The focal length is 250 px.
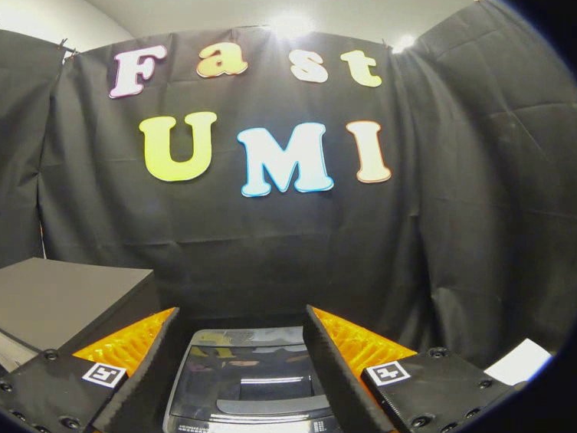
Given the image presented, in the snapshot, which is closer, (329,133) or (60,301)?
(60,301)

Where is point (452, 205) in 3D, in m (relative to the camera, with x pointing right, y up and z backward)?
(0.629, 0.044, -0.804)

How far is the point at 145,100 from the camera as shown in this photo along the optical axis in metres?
0.827

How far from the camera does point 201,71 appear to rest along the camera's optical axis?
2.865 ft

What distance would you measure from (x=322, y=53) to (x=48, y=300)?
137.1 centimetres

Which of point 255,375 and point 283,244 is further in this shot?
point 283,244

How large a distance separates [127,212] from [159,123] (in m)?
0.437

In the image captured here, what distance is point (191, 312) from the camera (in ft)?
2.986

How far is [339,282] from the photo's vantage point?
98.8cm

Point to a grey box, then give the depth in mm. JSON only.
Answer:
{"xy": [50, 303], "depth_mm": 202}

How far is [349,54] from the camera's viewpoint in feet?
3.190

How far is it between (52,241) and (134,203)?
0.409 meters

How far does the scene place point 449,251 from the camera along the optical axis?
0.797 meters

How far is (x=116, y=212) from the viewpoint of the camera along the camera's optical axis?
812mm

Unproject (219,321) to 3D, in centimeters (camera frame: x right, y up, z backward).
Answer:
(-27.2, -50.7, -93.6)

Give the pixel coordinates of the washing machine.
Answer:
(252,395)

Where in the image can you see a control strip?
[252, 431]

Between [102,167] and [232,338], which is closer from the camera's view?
[232,338]

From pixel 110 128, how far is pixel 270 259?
90.4 centimetres

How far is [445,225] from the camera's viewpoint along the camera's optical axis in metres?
0.826
